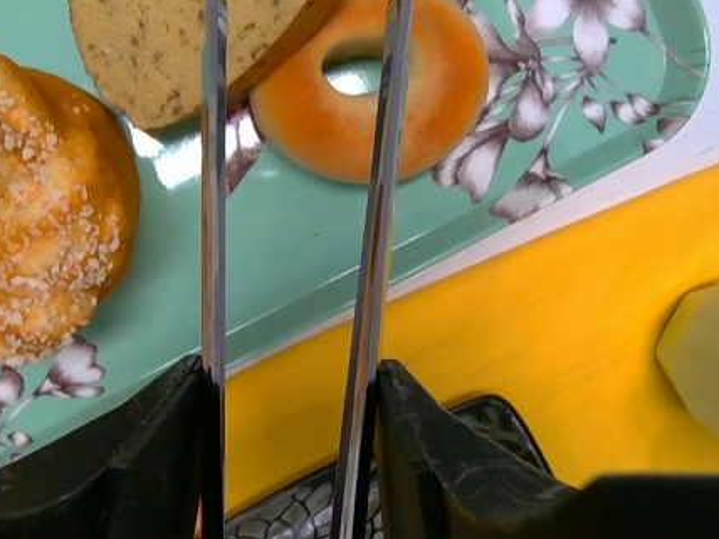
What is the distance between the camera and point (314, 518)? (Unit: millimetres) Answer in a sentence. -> The distance between the lens and point (314, 518) is 305 mm.
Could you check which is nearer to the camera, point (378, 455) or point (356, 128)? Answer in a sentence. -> When point (378, 455) and point (356, 128) are compared by distance to the camera, the closer is point (378, 455).
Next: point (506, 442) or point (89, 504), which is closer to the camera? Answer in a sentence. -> Between point (506, 442) and point (89, 504), the lens is nearest to point (89, 504).
